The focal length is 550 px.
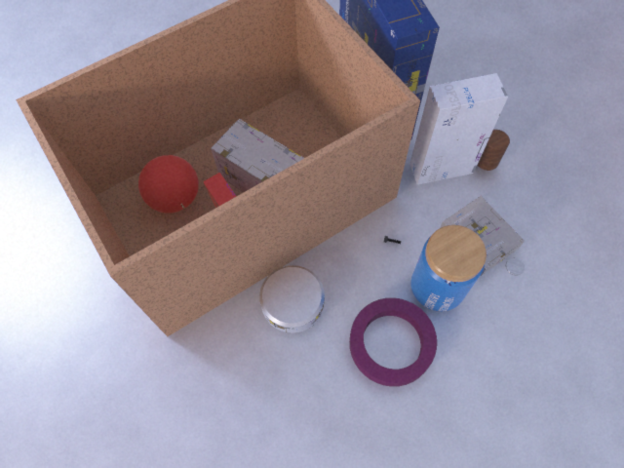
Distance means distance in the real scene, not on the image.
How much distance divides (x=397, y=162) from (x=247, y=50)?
0.264 metres

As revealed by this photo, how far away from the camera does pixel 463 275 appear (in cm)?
63.7

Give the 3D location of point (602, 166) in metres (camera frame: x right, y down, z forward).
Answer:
(0.438, -0.102, 0.839)

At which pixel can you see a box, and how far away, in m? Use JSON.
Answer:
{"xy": [488, 230], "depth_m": 0.765}

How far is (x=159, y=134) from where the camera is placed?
803 millimetres

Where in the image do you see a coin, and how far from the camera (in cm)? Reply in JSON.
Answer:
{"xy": [515, 266], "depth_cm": 76.8}

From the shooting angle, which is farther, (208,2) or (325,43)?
(208,2)

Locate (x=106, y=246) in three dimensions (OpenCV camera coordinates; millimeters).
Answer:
(-213, 13, 575)

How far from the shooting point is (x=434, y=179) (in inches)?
32.54

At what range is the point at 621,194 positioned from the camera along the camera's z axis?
32.17 inches

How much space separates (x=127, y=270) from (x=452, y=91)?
0.435 metres

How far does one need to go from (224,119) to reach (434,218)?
355 mm

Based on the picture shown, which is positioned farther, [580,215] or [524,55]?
[524,55]

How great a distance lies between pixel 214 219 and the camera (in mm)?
567

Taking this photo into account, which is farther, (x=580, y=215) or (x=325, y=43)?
(x=580, y=215)

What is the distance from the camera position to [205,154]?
2.810 ft

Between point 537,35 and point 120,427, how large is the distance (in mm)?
895

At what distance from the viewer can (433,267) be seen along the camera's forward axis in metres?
0.648

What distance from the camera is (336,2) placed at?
39.27 inches
